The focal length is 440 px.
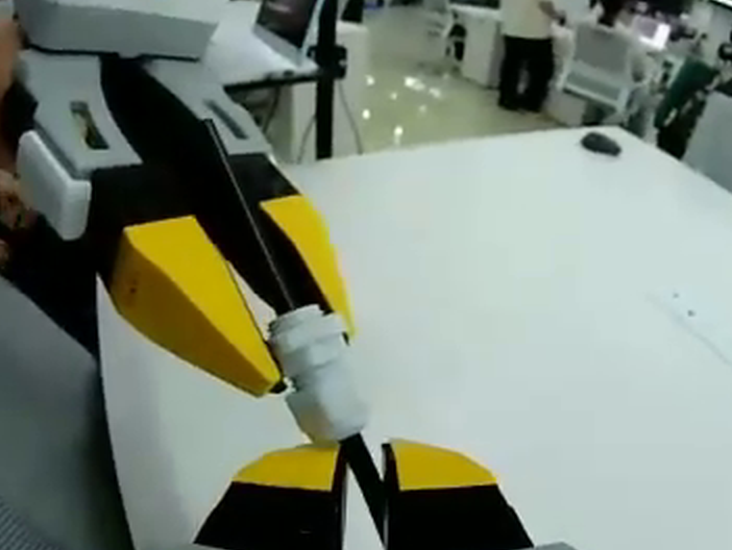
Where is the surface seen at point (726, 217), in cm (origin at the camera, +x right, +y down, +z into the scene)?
(73.6, -9.1, 67.3)

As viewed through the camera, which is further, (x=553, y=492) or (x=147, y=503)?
(x=553, y=492)

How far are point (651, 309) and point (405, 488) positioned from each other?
49.1cm

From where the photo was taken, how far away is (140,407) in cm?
30.7

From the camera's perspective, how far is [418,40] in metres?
4.497

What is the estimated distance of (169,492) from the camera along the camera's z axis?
0.843ft

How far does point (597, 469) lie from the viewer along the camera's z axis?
0.292 m

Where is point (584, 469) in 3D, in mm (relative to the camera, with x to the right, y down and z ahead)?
(171, 156, 293)

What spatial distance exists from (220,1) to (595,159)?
857 millimetres

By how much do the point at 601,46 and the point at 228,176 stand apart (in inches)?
119.28

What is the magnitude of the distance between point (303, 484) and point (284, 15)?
0.718m

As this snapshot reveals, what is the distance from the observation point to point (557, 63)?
304.1cm

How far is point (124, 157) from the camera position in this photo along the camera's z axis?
0.103m

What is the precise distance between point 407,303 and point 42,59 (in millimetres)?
374

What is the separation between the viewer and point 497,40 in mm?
3474

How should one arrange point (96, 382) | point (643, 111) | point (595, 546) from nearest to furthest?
point (595, 546), point (96, 382), point (643, 111)

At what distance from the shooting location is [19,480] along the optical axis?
200mm

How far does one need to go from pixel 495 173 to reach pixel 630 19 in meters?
3.202

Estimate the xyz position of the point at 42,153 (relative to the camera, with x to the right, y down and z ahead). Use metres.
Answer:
(-0.085, -0.030, 0.090)

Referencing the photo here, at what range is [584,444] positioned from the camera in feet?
1.022

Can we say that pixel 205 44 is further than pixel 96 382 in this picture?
No

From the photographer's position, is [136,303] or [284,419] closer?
[136,303]

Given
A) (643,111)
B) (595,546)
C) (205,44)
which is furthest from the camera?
(643,111)
